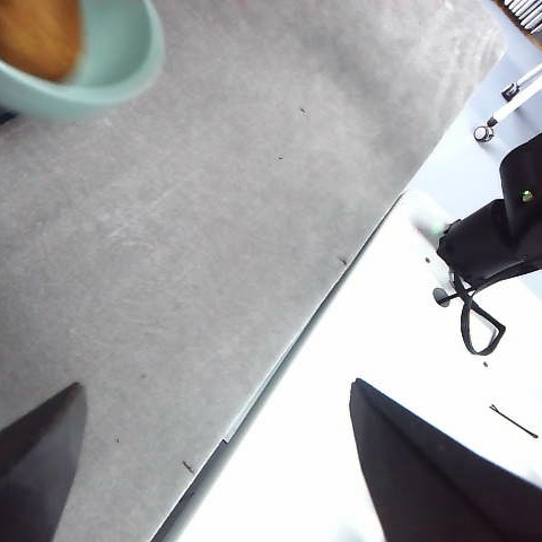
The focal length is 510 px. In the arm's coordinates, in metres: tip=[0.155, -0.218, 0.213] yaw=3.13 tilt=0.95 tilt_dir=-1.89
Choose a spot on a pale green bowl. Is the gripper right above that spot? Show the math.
Pale green bowl: pixel (119, 62)
Going straight down, the gripper lands at: (82, 497)
Error right in the image ≈ -0.020 m, after correcting for the viewing angle (in raw pixels, the point is right of the landing spot)
Error up in the image ≈ 0.274 m
Image right, in the arm's axes = (cos(yaw), sin(yaw)) = (cos(3.13), sin(3.13)) = (-1.000, 0.012)
Image up, in the arm's axes = (-sin(yaw), cos(yaw)) = (-0.012, -1.000)
Move = error right × image right + error up × image up = -0.020 × (-1.000, 0.012) + 0.274 × (-0.012, -1.000) = (0.017, -0.274) m
New position = tip + move = (0.155, -0.218) + (0.017, -0.274) = (0.172, -0.492) m
Length of the move = √(0.017² + (-0.274)²) = 0.275 m
Lined up (within 0.02 m)? 0.275 ≥ 0.02, so no
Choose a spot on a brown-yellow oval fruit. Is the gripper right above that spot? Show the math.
Brown-yellow oval fruit: pixel (34, 34)
Going straight down, the gripper lands at: (82, 497)
Error right in the image ≈ -0.075 m
Error up in the image ≈ 0.257 m
Image right, in the arm's axes = (cos(yaw), sin(yaw)) = (cos(3.13), sin(3.13)) = (-1.000, 0.012)
Image up, in the arm's axes = (-sin(yaw), cos(yaw)) = (-0.012, -1.000)
Move = error right × image right + error up × image up = -0.075 × (-1.000, 0.012) + 0.257 × (-0.012, -1.000) = (0.072, -0.258) m
New position = tip + move = (0.155, -0.218) + (0.072, -0.258) = (0.227, -0.476) m
Length of the move = √(0.072² + (-0.258)²) = 0.268 m
Lined up (within 0.02 m)? 0.268 ≥ 0.02, so no
